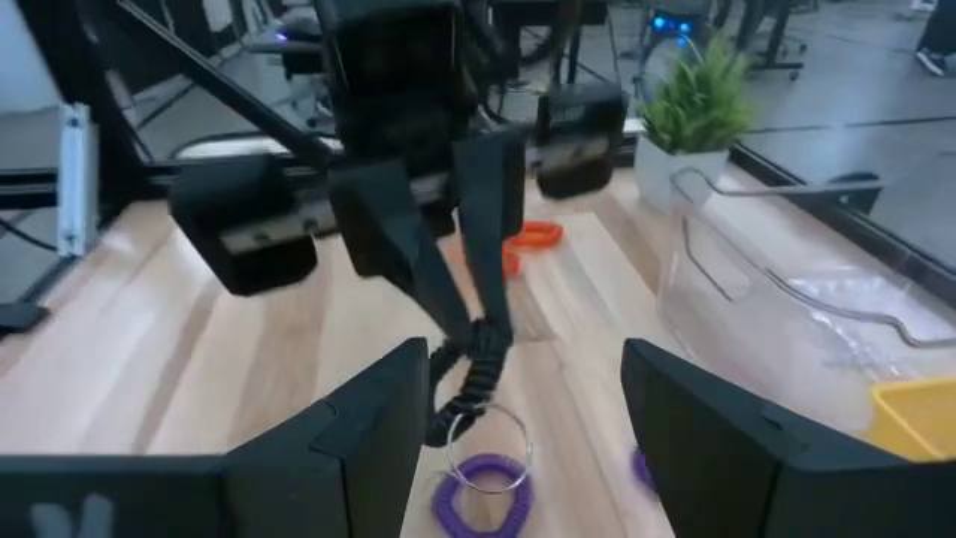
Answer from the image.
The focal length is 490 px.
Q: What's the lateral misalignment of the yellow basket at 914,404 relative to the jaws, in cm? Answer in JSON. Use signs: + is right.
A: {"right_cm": 20.8}
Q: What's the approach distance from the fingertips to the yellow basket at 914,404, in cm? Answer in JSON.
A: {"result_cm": 10.8}
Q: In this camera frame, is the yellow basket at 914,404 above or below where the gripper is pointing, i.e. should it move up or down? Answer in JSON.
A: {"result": "down"}
